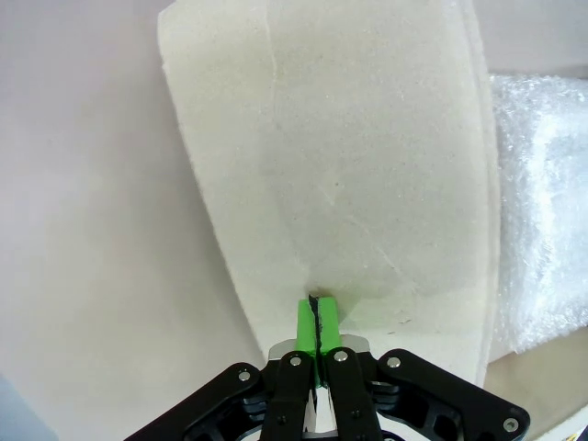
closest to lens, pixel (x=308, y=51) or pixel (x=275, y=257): pixel (x=308, y=51)
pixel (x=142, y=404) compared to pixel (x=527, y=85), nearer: pixel (x=527, y=85)
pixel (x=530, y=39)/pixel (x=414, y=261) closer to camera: pixel (x=414, y=261)
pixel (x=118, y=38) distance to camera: 159 millimetres
